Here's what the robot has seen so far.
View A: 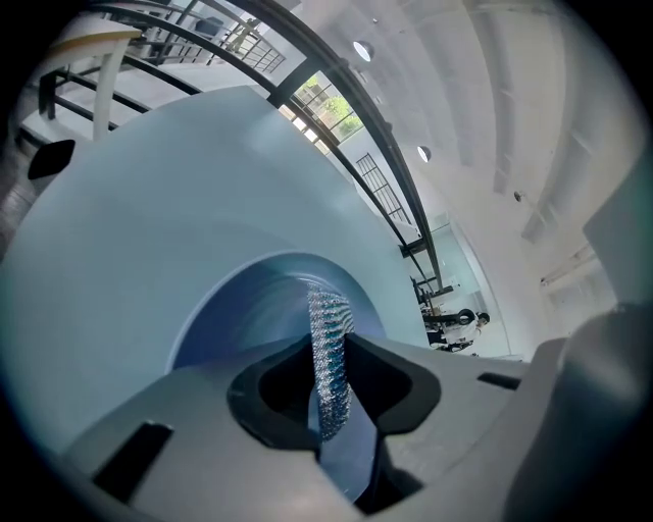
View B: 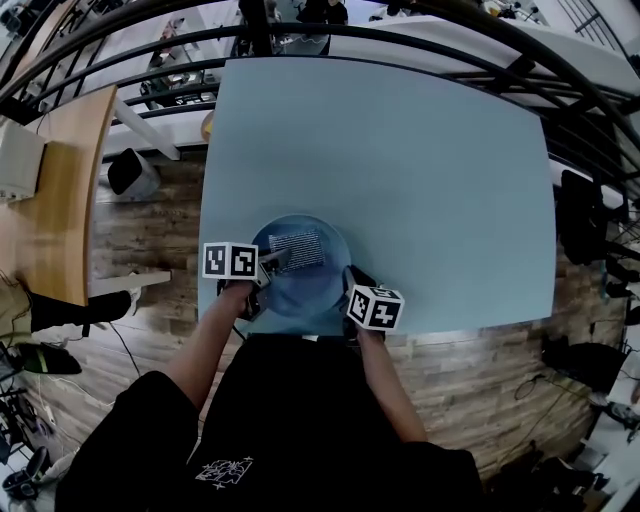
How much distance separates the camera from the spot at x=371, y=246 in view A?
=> roughly 487 mm
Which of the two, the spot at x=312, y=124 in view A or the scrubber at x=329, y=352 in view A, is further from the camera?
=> the spot at x=312, y=124 in view A
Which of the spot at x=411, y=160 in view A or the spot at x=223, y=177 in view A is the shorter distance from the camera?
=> the spot at x=223, y=177 in view A
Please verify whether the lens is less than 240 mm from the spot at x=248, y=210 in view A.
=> yes
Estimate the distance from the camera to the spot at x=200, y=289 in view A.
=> roughly 90 mm
